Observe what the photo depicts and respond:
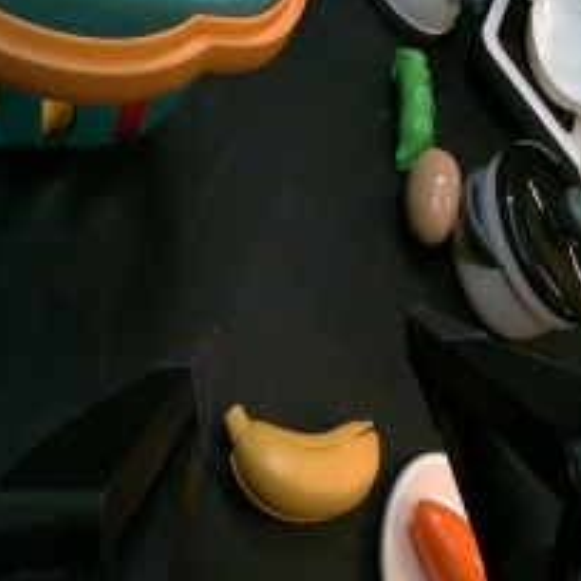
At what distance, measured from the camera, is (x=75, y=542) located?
7.1 centimetres

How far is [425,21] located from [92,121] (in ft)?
1.385

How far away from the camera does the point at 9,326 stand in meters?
0.271

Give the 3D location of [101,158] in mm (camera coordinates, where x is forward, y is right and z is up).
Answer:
(319, -135, 71)

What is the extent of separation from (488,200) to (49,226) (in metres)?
0.368

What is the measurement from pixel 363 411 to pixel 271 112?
211 mm

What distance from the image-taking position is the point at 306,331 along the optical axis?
0.356 m

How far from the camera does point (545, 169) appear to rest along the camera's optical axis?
1.461 feet

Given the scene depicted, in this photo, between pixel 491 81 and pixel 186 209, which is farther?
pixel 491 81

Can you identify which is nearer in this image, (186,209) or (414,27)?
(186,209)

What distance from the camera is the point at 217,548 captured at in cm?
29.1

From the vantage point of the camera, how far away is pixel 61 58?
15.7 centimetres

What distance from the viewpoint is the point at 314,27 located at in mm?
455

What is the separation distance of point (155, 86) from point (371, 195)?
11.17 inches

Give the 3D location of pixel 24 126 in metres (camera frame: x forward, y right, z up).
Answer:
(0.257, -0.153, 0.071)

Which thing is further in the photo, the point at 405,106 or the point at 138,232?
the point at 405,106

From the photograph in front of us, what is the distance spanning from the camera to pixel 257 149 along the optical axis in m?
0.381

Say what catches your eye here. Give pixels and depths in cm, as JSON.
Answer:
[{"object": "banana", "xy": [306, 462], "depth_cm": 29.0}]
